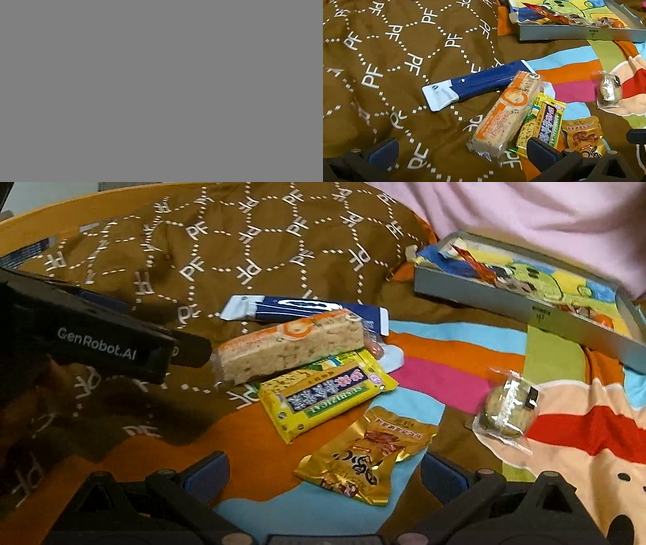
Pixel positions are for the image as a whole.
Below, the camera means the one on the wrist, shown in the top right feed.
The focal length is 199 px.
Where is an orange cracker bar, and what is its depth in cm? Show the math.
Location: (504, 113)
Endpoints: (493, 105), (521, 124)
Apparent size = sqrt((521 - 493)**2 + (124 - 105)**2) = 34 px
Physical size ~ 4.0 cm
Distance from the camera = focal length * physical size / apparent size = 199 * 4.0 / 34 = 23.4 cm
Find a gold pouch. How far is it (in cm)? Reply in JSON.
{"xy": [583, 137], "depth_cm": 22.6}
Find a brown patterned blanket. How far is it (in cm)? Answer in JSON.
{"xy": [376, 46], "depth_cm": 28.6}
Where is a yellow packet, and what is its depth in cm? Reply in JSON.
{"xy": [543, 120], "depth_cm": 23.9}
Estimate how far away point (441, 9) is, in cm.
34.5
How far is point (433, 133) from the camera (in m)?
0.23
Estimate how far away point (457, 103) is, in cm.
26.3
